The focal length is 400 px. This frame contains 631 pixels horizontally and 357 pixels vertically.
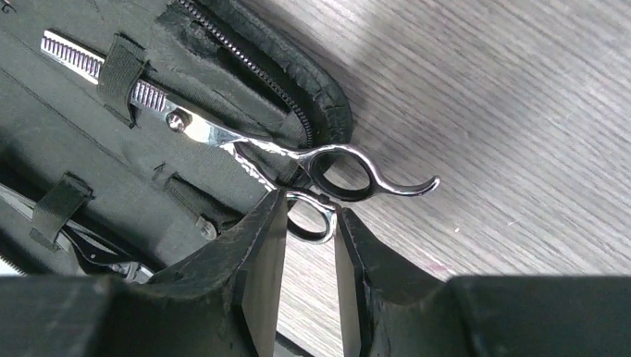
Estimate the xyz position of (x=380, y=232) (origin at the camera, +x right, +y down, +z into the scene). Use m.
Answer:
(0.028, 0.023, 0.170)

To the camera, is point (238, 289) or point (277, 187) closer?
point (238, 289)

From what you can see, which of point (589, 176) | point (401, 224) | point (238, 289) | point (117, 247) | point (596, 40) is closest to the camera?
point (238, 289)

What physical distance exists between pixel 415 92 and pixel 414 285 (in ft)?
0.246

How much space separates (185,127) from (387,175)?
0.271ft

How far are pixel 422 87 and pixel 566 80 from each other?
0.133 feet

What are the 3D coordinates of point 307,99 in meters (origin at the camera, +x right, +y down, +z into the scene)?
(-0.003, -0.028, 0.140)

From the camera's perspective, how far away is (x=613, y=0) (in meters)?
0.100

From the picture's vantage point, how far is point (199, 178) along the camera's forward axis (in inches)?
7.20

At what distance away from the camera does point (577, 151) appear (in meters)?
0.124

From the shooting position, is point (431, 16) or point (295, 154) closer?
point (431, 16)

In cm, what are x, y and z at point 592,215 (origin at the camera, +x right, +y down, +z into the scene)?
(9.2, 1.2, 13.3)

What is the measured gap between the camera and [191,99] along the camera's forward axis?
15.6 centimetres

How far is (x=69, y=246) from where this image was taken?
0.649ft

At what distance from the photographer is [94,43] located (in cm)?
16.5

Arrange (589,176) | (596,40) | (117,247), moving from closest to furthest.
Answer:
(596,40), (589,176), (117,247)

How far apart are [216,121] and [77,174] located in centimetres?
9.8

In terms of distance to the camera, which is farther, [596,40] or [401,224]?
[401,224]

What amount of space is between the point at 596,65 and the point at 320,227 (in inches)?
4.57

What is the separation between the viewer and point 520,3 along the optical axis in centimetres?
10.7

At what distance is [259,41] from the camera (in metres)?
0.134

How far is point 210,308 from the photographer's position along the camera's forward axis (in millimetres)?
54

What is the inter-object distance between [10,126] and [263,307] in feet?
0.608
